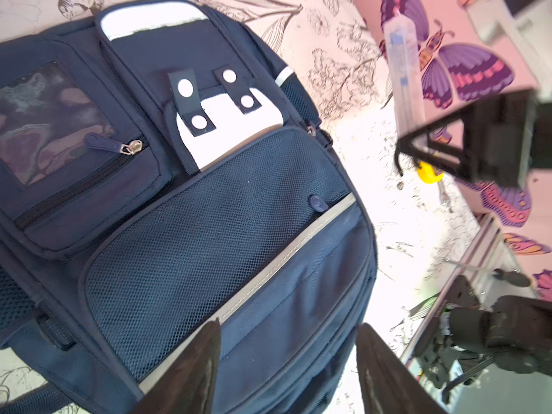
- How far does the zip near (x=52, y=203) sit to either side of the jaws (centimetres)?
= left by 18.5
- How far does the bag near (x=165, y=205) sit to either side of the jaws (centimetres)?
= left by 9.9
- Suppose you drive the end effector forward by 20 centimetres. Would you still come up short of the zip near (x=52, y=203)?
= No
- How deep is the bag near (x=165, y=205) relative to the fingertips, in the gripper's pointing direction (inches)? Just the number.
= 4.4
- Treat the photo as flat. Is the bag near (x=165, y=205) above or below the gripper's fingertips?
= Above
